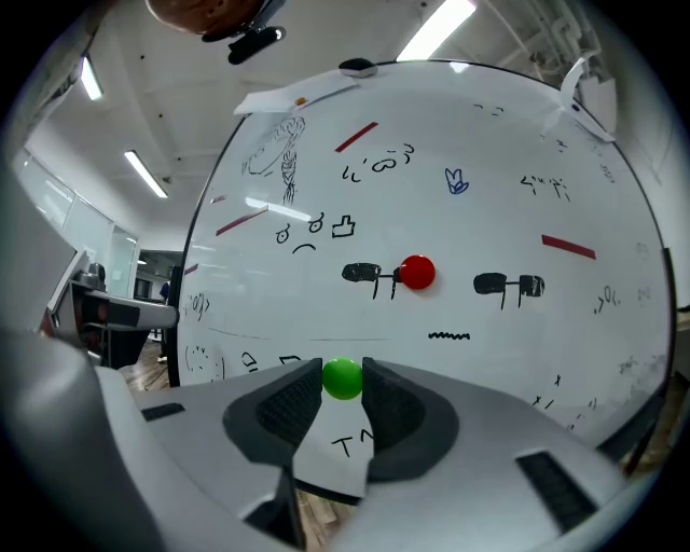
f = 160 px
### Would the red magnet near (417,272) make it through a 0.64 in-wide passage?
No

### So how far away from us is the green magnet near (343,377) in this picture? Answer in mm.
101 mm

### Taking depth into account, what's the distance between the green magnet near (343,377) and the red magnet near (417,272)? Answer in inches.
3.9 in

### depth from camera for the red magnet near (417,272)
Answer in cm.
12.7 cm

